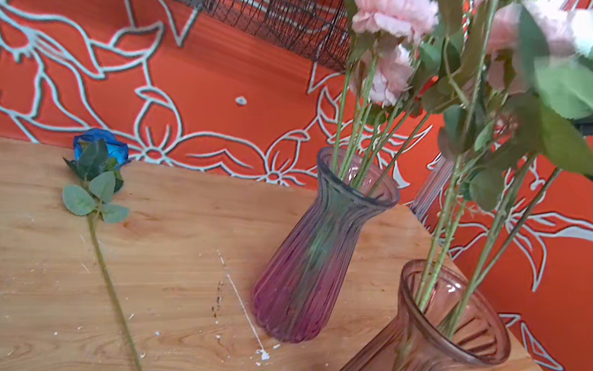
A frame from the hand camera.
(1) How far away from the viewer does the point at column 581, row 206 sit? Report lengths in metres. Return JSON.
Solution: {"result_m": 0.66}
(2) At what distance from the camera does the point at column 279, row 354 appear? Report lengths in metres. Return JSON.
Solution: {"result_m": 0.43}
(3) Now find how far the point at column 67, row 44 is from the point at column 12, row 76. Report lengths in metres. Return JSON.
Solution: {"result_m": 0.08}
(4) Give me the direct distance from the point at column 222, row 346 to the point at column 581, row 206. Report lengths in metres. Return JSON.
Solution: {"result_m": 0.73}
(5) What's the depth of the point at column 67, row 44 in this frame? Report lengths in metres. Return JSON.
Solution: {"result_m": 0.54}
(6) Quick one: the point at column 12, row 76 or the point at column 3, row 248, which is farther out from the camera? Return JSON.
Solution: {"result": "point at column 12, row 76"}
